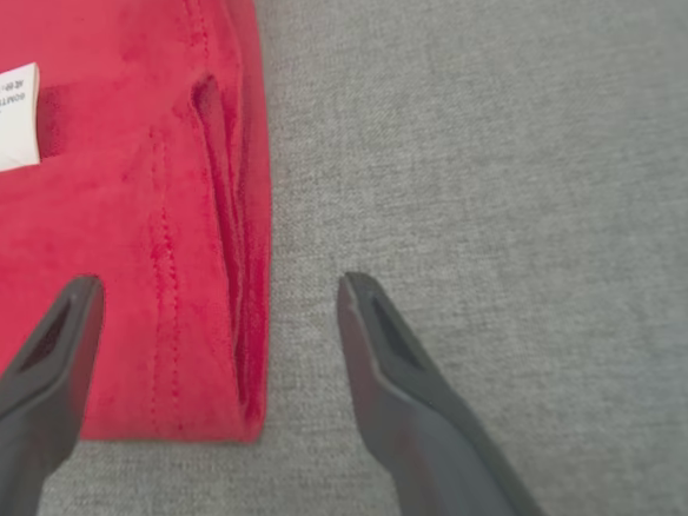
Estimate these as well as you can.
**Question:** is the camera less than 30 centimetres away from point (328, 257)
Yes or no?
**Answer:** yes

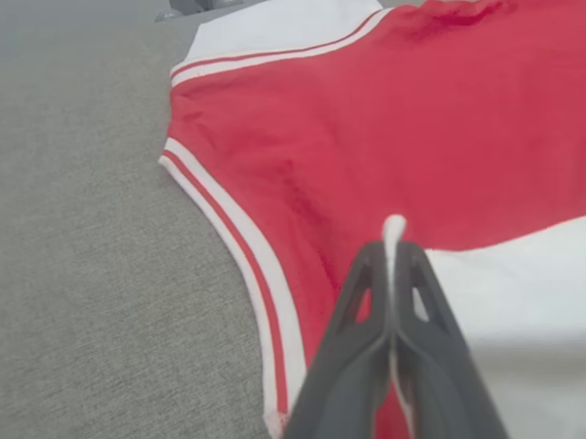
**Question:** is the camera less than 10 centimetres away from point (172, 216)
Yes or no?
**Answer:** no

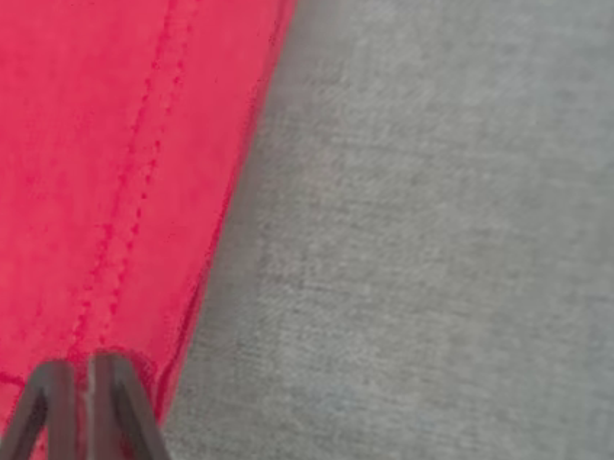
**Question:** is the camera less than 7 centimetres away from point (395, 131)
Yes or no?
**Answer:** no

